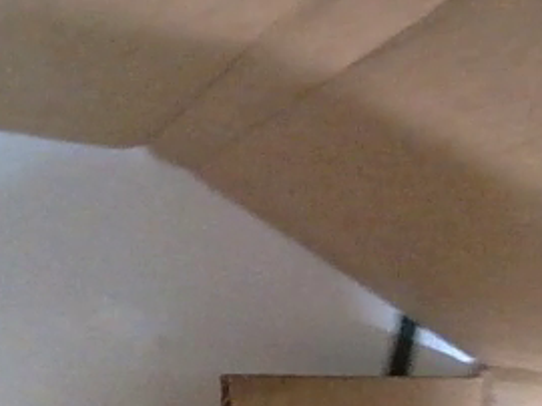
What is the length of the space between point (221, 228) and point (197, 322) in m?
0.012

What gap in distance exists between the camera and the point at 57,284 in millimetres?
97

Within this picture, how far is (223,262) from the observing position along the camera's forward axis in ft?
0.342

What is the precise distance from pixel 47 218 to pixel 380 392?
0.050 meters

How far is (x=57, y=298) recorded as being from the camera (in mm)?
97

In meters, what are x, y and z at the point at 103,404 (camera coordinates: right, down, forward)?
(-0.020, 0.025, 0.099)

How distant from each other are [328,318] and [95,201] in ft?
0.113

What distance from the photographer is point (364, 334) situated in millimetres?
110

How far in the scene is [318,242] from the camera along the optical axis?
99mm

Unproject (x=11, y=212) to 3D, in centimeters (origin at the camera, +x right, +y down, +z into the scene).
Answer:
(-3.0, 0.1, 9.6)

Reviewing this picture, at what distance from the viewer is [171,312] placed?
0.102 metres

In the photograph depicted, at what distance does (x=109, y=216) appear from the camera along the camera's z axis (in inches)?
3.92

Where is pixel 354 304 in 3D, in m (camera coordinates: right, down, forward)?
(0.012, 0.014, 0.110)

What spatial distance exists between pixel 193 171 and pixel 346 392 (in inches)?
1.45

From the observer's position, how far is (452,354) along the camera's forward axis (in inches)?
4.51

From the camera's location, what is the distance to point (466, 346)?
11.0 centimetres
